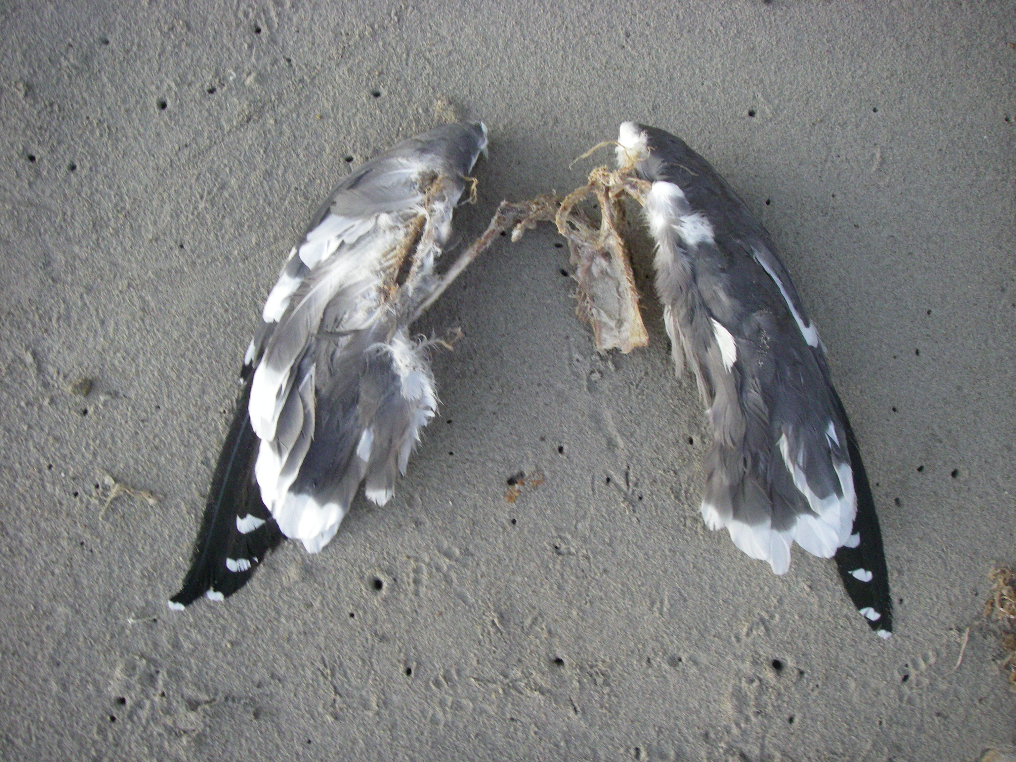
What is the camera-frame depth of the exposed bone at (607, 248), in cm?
84.5
